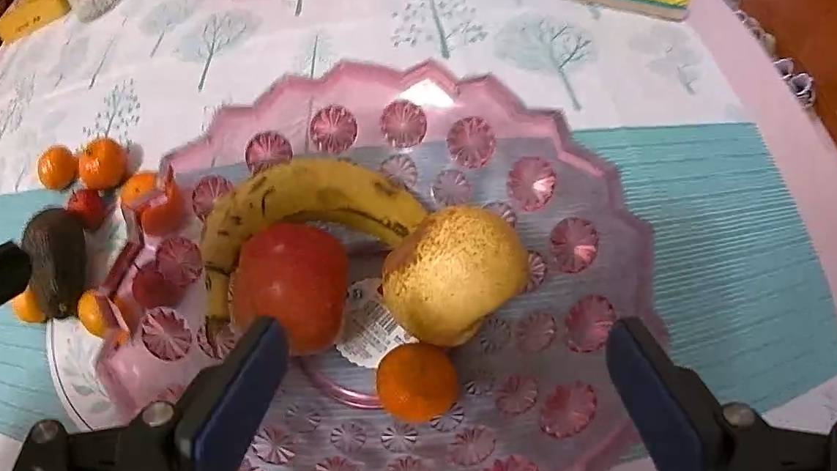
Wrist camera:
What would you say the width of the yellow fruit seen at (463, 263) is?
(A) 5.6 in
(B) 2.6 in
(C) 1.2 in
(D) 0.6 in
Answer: (B)
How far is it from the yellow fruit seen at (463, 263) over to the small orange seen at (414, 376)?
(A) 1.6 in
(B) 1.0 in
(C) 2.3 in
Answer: (C)
